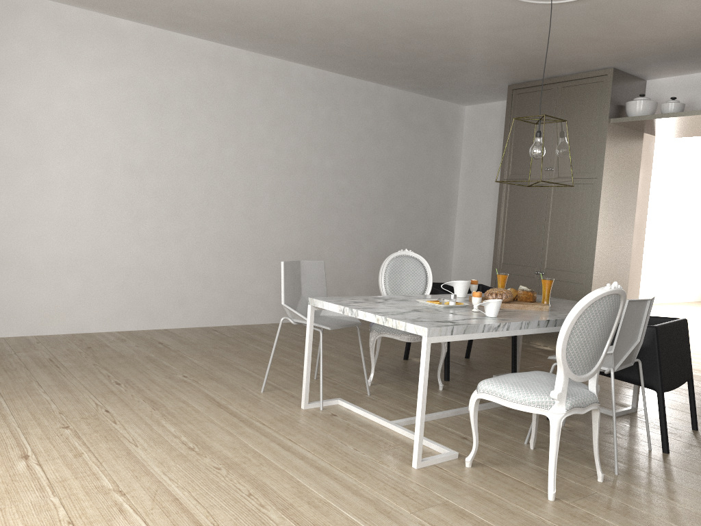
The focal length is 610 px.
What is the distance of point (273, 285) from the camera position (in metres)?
5.56

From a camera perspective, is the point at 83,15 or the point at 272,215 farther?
the point at 272,215

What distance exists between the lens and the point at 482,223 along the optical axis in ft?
21.8

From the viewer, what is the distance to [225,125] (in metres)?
5.13

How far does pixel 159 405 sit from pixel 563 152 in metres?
2.56

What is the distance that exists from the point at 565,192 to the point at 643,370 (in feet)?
8.59

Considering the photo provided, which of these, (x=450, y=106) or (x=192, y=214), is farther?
(x=450, y=106)

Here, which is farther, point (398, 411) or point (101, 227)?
point (101, 227)

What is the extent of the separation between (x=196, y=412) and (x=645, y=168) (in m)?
4.51

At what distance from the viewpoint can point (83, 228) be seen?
4.52 m

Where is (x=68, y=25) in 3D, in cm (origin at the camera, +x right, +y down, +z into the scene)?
(-201, -169, 433)

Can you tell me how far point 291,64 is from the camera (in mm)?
5455

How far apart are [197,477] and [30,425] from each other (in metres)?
0.92

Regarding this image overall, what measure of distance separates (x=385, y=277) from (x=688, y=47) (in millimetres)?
2702

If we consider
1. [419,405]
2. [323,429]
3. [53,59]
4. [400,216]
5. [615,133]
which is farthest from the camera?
[400,216]

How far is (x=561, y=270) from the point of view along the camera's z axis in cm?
527

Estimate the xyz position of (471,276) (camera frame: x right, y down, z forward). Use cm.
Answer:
(134, 15, 675)

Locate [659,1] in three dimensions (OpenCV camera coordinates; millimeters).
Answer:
(1778, -1507, 3493)

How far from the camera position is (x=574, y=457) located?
2735 millimetres

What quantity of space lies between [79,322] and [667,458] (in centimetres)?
395

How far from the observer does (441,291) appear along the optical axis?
4.05 metres

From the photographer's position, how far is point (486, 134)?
260 inches

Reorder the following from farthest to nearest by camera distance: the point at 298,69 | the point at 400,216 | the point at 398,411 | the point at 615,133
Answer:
1. the point at 400,216
2. the point at 298,69
3. the point at 615,133
4. the point at 398,411
